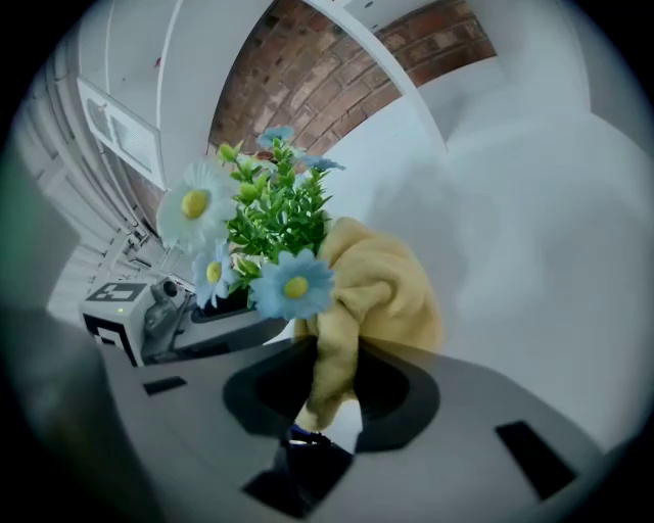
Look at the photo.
Input: Find which of pixel <467, 301> and pixel <332, 140> lies farther from the camera. Reply in plain English.
Output: Pixel <332, 140> is further away.
Input: Work out how far pixel <389, 175> is from pixel <467, 301>. No need to be exact. Reply in plain English.
Output: About 23 centimeters, straight-line.
Input: Is pixel <245, 367> nearer than 2 centimeters to the camera or not?
Output: No
Input: Depth reading at pixel <348, 181>? No need to be exact. Reply in plain English.
Output: Approximately 33 centimeters.
Input: distance camera pixel <389, 175>
No need to be exact. Reply in plain English.
Output: Estimated at 24 centimeters.
Input: what depth is pixel <384, 320> at
No need to be exact. Reply in plain English.
Output: Roughly 11 centimeters.
